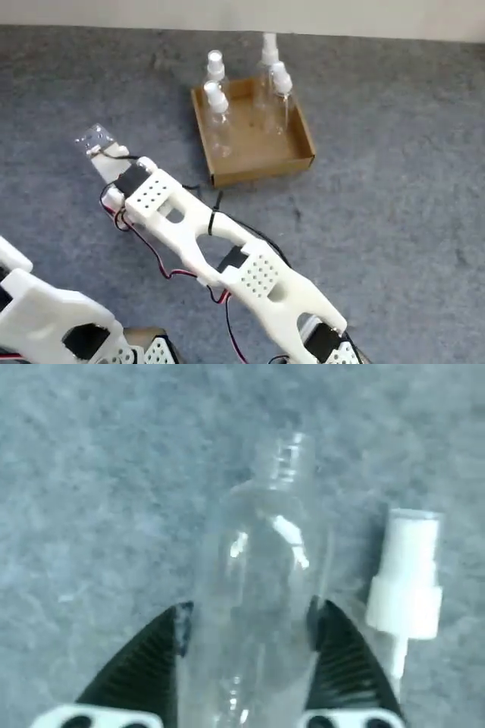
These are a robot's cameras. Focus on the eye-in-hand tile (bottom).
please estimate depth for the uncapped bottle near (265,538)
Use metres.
Depth: 0.121 metres.
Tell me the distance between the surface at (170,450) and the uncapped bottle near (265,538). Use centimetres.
Best guess: 4.9 centimetres.
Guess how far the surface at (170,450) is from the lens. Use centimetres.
12.7 centimetres.
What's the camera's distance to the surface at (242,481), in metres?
The surface at (242,481) sits about 0.127 metres away.
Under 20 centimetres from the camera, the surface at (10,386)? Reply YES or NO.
YES
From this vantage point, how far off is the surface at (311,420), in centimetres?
Around 12.2 centimetres.
